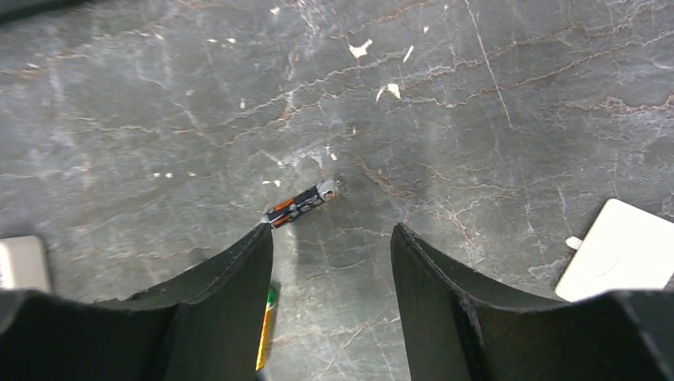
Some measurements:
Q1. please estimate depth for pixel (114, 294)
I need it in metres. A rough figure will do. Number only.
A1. 0.19

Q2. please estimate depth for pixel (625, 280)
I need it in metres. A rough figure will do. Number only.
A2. 0.15

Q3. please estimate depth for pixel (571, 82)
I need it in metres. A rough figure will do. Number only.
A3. 0.15

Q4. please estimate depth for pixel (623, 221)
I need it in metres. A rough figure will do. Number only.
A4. 0.15

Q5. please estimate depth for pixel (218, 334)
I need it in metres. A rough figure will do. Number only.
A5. 0.08

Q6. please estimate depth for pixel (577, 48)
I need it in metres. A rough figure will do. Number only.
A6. 0.15

